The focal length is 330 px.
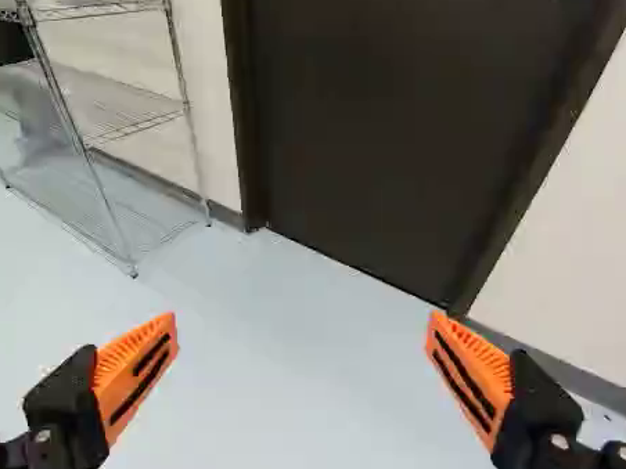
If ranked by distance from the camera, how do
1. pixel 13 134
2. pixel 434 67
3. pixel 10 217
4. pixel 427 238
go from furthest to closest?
pixel 13 134 → pixel 10 217 → pixel 427 238 → pixel 434 67

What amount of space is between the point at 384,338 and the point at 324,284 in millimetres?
297

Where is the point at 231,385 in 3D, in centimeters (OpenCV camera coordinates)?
(-24.1, 44.9, 95.0)

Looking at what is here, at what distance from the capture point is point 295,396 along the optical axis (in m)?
0.936

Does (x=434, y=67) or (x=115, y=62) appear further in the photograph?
(x=115, y=62)

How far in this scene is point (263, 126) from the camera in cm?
120.5

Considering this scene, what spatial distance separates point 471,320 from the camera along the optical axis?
107.6 cm

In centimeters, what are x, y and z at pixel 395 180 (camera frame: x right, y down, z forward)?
(25.1, -16.4, 103.9)

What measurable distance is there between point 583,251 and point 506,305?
0.257 m

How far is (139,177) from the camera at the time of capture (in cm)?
170.9

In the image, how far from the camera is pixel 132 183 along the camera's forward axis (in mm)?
1732

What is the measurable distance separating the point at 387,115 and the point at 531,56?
0.339 m

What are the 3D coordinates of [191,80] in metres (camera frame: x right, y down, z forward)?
(-0.431, -0.543, 1.167)

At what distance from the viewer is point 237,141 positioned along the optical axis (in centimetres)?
121.3

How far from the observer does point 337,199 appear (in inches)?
47.19

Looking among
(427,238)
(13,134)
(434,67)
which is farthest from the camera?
(13,134)

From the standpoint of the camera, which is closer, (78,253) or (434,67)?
(434,67)

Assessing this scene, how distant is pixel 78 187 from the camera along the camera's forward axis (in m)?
1.673

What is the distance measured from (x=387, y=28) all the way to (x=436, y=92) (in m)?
0.198

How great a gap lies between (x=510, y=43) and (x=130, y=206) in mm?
1577

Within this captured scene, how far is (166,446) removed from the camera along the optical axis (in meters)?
0.819

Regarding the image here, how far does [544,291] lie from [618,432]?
0.462 metres
